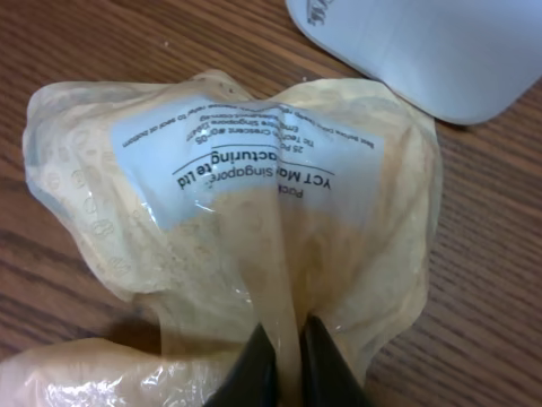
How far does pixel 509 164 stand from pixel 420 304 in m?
0.063

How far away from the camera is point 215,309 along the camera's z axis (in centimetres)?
11.1

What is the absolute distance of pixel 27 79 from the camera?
0.506 feet

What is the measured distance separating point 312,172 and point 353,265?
0.103 ft

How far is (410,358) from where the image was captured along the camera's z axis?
0.122 metres

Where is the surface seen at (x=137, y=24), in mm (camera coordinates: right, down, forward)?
(-56, -75, 155)

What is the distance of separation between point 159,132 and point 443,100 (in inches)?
3.81

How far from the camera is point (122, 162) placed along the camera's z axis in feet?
0.358

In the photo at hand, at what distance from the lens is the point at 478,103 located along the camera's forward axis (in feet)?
0.388

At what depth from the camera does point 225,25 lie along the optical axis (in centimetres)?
15.2

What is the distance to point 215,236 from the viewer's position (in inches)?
4.18

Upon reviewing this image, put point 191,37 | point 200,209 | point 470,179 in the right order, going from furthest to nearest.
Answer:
point 191,37 > point 470,179 > point 200,209

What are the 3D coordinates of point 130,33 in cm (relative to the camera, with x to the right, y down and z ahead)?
(-5.8, -7.1, 15.5)

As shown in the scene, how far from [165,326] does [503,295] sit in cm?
11.5

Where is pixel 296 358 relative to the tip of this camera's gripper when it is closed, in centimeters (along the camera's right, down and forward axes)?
(0.1, 0.0, -1.3)

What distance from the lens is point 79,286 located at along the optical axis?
0.136 m

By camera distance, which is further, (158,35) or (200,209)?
(158,35)

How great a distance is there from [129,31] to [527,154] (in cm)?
16.6

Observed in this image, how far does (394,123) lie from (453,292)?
63 millimetres

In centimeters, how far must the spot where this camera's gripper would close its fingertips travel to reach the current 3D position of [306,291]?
1.5

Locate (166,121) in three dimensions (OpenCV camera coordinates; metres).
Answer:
(-0.031, -0.024, 0.109)

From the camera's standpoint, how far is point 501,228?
0.417ft

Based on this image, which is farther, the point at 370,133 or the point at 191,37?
the point at 191,37

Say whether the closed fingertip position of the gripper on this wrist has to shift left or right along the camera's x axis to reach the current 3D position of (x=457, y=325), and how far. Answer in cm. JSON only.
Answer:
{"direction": "right", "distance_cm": 5.9}

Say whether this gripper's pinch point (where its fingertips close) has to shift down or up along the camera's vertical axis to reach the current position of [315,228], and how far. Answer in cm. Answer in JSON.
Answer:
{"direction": "up", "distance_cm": 2.7}

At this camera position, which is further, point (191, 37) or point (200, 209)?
point (191, 37)

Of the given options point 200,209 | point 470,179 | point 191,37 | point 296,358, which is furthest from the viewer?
point 191,37
